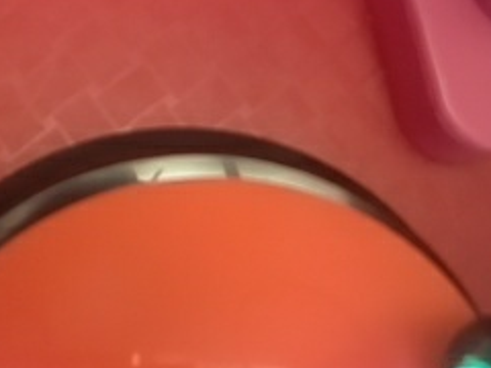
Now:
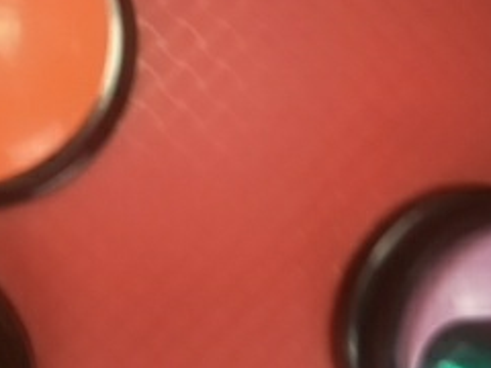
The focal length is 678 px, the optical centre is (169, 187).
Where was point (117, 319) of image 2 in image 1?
out of view
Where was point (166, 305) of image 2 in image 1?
out of view
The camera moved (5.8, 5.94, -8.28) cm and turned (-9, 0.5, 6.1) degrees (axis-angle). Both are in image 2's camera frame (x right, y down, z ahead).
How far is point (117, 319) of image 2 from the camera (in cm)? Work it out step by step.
In image 1: out of view, so can't triangulate
Estimated depth ~ 20.3 cm
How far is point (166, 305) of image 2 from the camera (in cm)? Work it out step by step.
In image 1: out of view, so can't triangulate
Estimated depth ~ 20.5 cm
